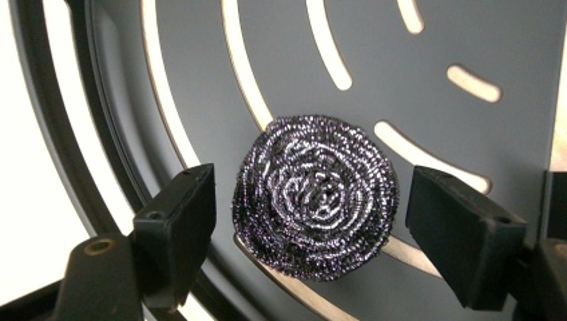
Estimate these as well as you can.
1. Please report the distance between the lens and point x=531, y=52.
Roughly 5.0 inches.
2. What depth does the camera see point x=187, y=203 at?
Roughly 3.0 inches.
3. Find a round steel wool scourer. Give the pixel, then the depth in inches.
x=314, y=203, 3.8 inches
